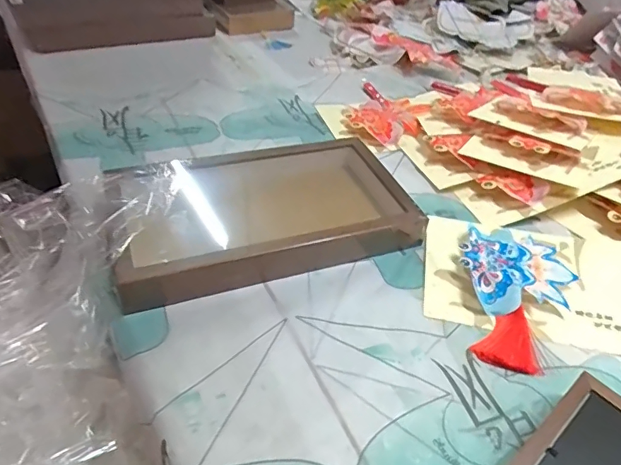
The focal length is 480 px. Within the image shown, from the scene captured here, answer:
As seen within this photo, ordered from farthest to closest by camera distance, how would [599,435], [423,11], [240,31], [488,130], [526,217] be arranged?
[423,11], [240,31], [488,130], [526,217], [599,435]

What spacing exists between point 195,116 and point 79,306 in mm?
406

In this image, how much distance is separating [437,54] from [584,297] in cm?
69.1

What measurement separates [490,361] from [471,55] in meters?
0.87

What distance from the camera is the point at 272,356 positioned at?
45.3 centimetres

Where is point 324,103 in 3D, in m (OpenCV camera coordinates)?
(0.026, -0.243, 0.891)

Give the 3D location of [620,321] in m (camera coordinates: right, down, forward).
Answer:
(0.345, 0.099, 0.514)

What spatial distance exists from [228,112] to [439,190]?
0.39 metres

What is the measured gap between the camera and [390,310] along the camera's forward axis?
507 millimetres

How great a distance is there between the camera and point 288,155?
2.173 feet

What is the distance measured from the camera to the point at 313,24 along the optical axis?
3.991 feet

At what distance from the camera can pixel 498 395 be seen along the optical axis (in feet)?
1.44

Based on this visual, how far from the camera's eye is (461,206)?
658 millimetres

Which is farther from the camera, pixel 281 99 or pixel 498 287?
pixel 281 99

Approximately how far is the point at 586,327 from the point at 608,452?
0.575ft

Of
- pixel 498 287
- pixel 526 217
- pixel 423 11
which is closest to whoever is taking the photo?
pixel 498 287

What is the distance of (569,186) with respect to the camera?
63.7cm

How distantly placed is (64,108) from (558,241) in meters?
0.81

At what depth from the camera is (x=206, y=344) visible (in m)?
0.46

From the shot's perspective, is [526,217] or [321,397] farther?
[526,217]

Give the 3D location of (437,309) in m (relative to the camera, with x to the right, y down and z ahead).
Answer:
(0.138, 0.084, 0.511)

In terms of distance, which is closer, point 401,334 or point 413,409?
point 413,409

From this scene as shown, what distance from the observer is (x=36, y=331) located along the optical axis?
49.1 cm
